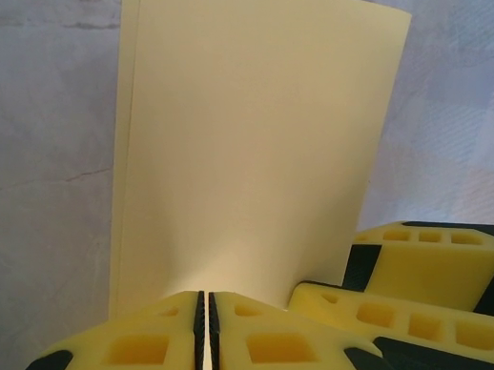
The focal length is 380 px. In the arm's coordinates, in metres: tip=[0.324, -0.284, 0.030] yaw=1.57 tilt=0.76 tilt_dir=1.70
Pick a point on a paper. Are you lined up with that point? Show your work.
Paper: at (264, 76)
Going straight down, the gripper lands at: (179, 289)
Offset right in the picture ≈ 0.028 m
Offset up in the picture ≈ 0.054 m
Picture right, in the arm's axes = (cos(yaw), sin(yaw)) = (cos(1.57), sin(1.57)) = (0.001, 1.000)
Picture up, in the arm's axes = (-sin(yaw), cos(yaw)) = (-1.000, 0.001)
Move = offset right * picture right + offset up * picture up = 0.028 * (0.001, 1.000) + 0.054 * (-1.000, 0.001) = (-0.054, 0.028) m
Target = tip + move = (0.324, -0.284) + (-0.054, 0.028) = (0.270, -0.256) m
Distance to move = sqrt((-0.054)^2 + 0.028^2) = 0.061 m
Lined up (within 0.02 m)? 0.061 >= 0.02, so no
